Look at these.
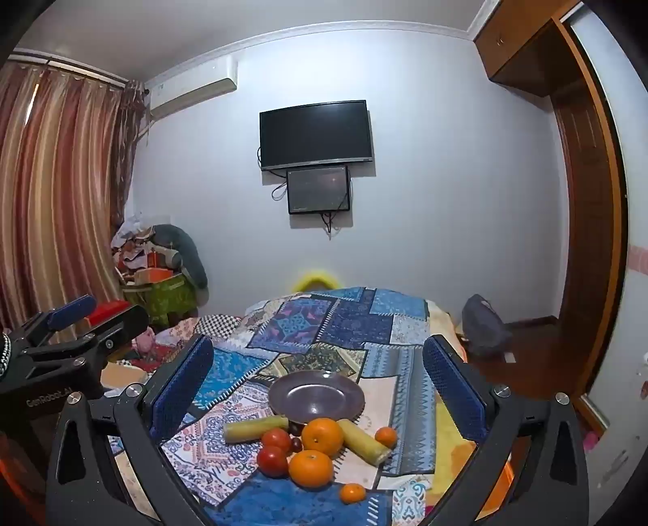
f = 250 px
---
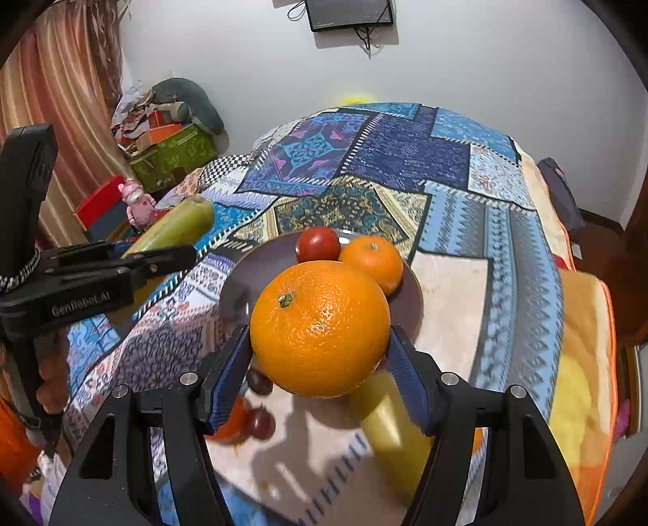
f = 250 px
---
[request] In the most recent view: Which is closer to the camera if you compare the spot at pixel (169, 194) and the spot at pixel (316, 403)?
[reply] the spot at pixel (316, 403)
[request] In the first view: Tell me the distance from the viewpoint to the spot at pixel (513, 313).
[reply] 1.53 m
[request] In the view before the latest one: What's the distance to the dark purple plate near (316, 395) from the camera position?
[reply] 0.48 m
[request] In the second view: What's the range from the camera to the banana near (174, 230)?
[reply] 0.16 m
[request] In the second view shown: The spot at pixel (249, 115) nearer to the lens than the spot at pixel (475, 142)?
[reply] no
